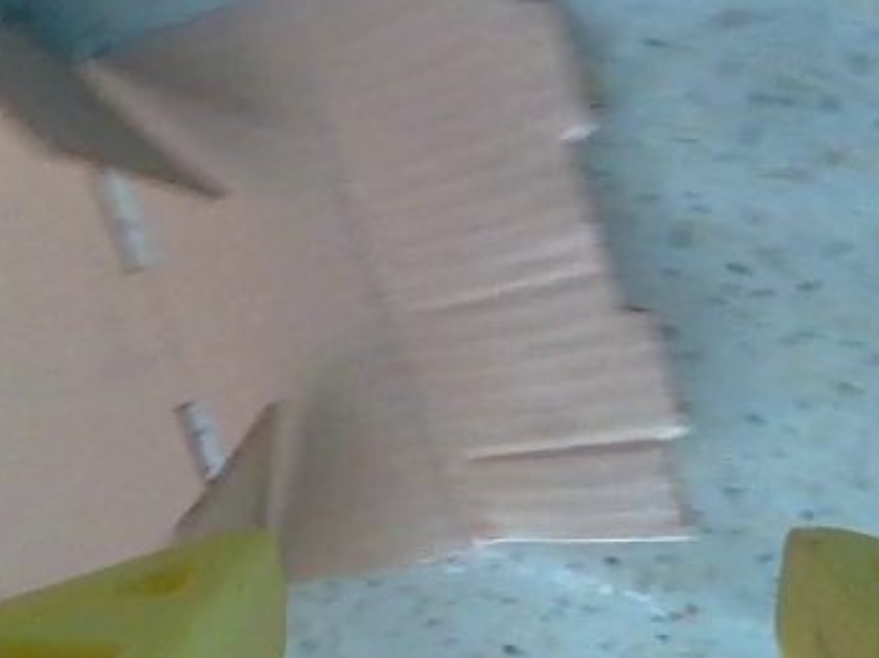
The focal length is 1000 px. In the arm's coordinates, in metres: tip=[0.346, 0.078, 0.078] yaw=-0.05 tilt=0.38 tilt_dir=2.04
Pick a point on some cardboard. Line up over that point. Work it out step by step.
Cardboard: pixel (297, 218)
Going straight down, the gripper lands at: (609, 370)
Error right in the picture ≈ -0.052 m
Error up in the picture ≈ 0.024 m
Picture right, in the arm's axes = (cos(yaw), sin(yaw)) = (cos(-0.05), sin(-0.05)) = (0.999, -0.050)
Picture up, in the arm's axes = (-sin(yaw), cos(yaw)) = (0.050, 0.999)
Move = error right × picture right + error up × picture up = -0.052 × (0.999, -0.050) + 0.024 × (0.050, 0.999) = (-0.051, 0.027) m
New position = tip + move = (0.346, 0.078) + (-0.051, 0.027) = (0.295, 0.105) m
Length of the move = √((-0.051)² + 0.027²) = 0.058 m
Already lined up (within 0.02 m)? 0.058 ≥ 0.02, so no
